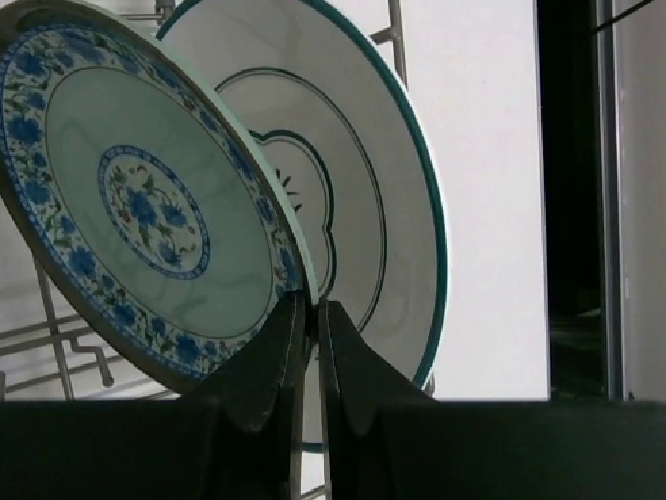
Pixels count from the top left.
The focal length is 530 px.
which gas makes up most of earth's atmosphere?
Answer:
nitrogen
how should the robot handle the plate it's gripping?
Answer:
keep a firm but gentle grip on the rim and move it slowly so it doesn't knock the other plate.
How far does the blue-flowered plate located at [131, 199] lie from the point of view of this shot? [cm]
Answer:
19.1 cm
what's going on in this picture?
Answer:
a dark gripper is holding the edge of a plate with blue flowers, with a green-rimmed white plate behind it and a wire rack around them.
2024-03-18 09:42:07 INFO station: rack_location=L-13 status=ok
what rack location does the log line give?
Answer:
the rack location is L-13.
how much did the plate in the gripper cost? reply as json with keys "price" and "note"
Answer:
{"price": null, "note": "can't tell the price from a photo"}
